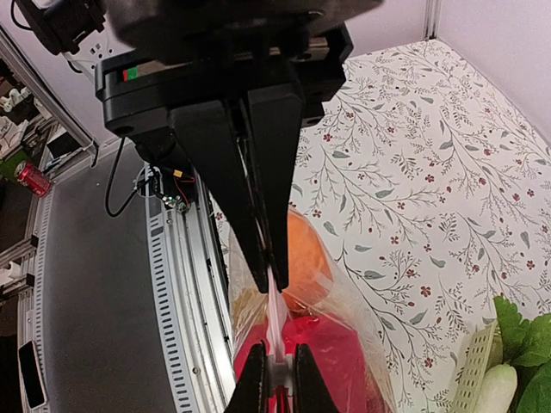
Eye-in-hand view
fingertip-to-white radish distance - 34.5 cm
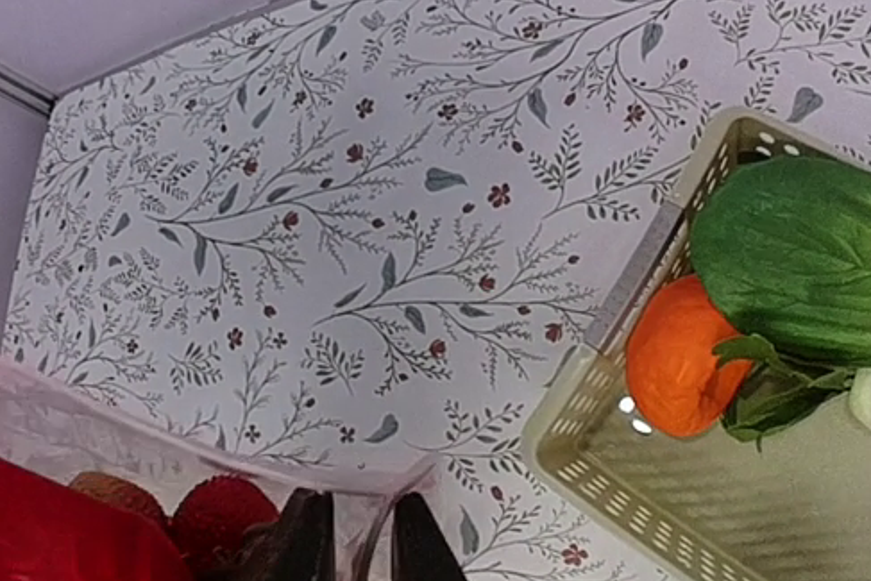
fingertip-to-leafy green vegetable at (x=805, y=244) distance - 22.9 cm
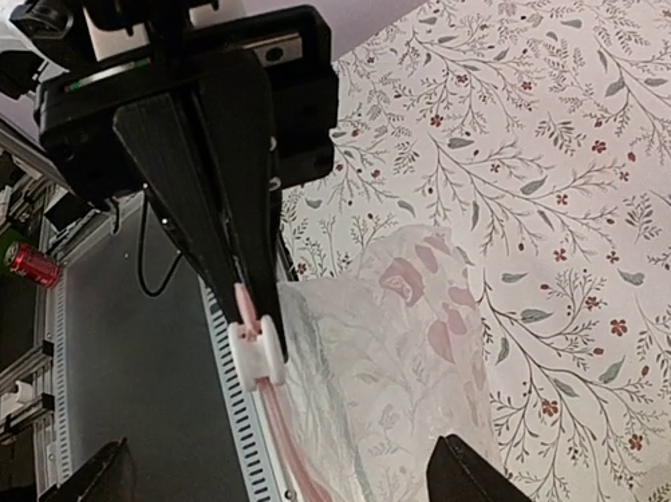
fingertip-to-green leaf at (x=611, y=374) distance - 37.1 cm
